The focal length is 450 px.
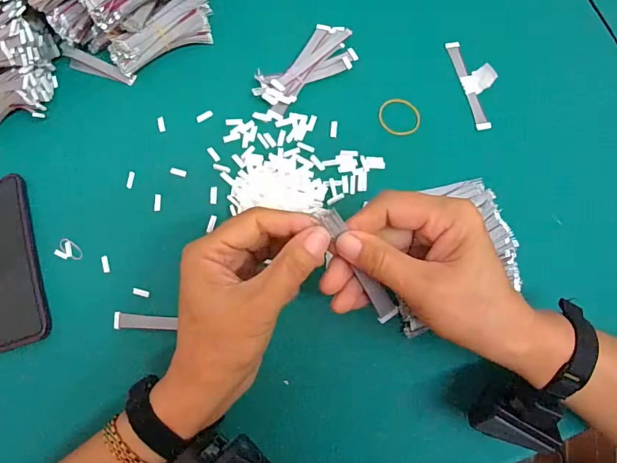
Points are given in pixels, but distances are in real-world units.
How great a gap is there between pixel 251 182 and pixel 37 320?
0.217 meters

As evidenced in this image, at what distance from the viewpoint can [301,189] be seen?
1.131ft

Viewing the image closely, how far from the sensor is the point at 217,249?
0.805 feet

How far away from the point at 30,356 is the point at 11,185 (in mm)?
162

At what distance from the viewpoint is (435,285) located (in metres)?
0.224

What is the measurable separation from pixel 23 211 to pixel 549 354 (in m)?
0.426

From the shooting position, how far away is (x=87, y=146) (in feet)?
1.214

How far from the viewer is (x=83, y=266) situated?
1.125 feet

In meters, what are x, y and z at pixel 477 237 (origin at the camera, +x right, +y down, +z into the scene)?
(0.090, 0.004, 0.227)

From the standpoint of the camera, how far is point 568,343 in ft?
0.753

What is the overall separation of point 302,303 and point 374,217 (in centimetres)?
8.0

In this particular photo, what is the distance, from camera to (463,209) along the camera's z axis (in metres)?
0.228

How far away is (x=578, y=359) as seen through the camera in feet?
0.752

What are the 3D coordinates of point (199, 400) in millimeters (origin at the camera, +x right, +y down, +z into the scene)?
(-58, 94, 229)

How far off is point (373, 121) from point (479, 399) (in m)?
0.230

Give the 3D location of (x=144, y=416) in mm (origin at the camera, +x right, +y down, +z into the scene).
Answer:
(-96, 113, 240)

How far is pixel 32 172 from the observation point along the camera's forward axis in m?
0.366

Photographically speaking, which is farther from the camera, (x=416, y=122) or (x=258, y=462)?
(x=416, y=122)

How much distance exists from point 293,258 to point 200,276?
5.3 cm
